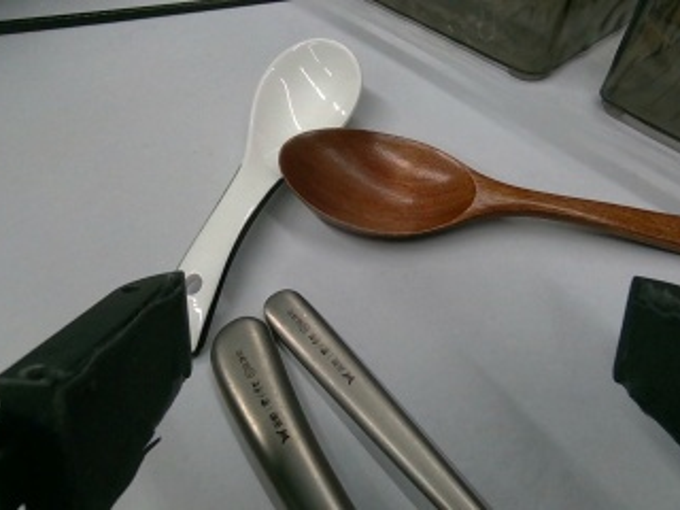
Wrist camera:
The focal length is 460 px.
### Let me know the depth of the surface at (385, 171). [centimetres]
15.4 cm.

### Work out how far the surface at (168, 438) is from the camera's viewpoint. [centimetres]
12.0 cm.

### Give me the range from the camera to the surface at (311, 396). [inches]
4.8 in.

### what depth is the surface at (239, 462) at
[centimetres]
11.5 cm.

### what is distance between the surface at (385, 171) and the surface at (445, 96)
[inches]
2.6 in.

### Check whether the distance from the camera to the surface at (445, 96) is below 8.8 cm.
Nope.

